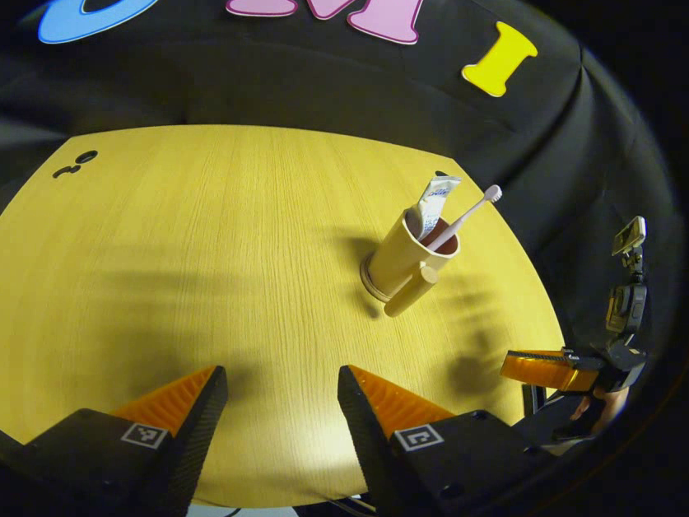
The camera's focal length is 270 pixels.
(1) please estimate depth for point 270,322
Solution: roughly 28.0 centimeters
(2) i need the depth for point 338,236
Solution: roughly 39.2 centimeters
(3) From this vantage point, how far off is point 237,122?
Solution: roughly 48.4 centimeters
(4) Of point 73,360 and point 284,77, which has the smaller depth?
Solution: point 73,360
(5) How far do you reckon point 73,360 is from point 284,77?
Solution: roughly 63.1 centimeters
